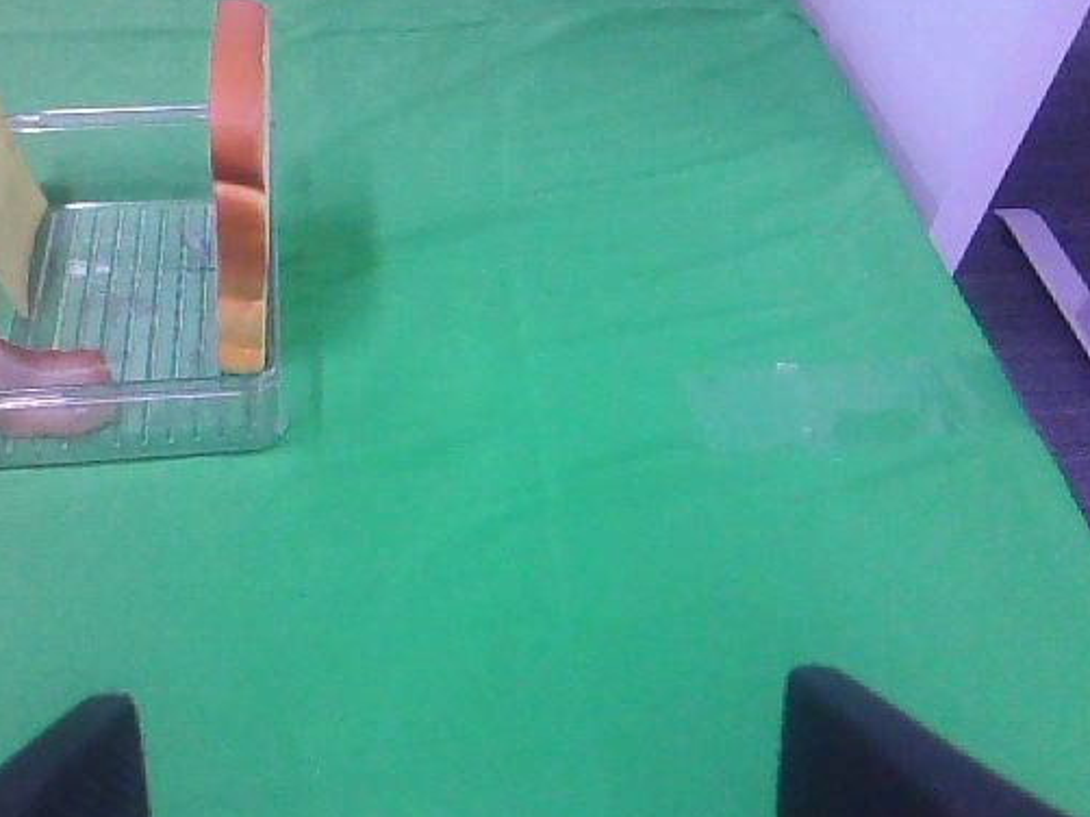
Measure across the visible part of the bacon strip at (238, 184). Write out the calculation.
Physical size: about 1.9 cm
Edge pixels: (216, 184), (268, 184)
Size in pixels = 268 - 216 = 52 px
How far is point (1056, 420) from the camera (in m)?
1.41
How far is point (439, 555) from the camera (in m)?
0.42
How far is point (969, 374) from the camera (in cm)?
49.3
